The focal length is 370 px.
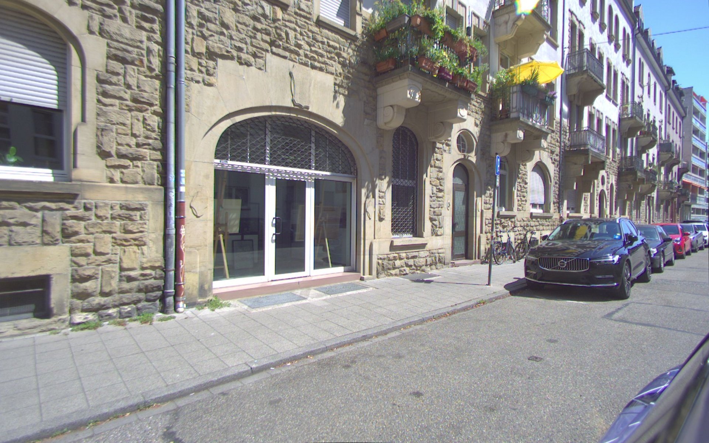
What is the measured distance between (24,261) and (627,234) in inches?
422

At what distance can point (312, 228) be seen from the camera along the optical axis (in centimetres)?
776

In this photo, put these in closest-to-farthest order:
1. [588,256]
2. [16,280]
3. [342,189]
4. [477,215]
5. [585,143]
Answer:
[16,280], [588,256], [342,189], [477,215], [585,143]

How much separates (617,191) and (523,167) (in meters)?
14.7

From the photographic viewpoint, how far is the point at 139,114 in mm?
5214

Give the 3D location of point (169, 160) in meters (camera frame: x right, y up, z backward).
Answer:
(-2.66, 0.81, -5.40)

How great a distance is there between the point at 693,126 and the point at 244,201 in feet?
230

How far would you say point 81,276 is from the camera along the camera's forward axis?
4734 millimetres

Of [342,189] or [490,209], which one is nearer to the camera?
[342,189]

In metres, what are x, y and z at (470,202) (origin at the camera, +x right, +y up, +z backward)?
(3.88, 0.45, -11.82)

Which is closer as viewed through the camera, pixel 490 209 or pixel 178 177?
pixel 178 177

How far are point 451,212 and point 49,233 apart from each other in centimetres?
915

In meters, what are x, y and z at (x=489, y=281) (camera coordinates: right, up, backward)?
(3.26, -1.45, -8.58)

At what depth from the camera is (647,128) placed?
1118 inches

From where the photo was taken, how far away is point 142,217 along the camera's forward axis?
5219mm

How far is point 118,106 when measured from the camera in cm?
507

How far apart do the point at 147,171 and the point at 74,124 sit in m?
1.00

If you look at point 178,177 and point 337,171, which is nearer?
point 178,177

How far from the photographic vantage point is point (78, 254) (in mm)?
4705

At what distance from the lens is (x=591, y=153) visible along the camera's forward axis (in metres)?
16.7

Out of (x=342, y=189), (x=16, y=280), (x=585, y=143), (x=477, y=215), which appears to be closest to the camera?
(x=16, y=280)

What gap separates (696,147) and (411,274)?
237 ft

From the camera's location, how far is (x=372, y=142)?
8451 millimetres
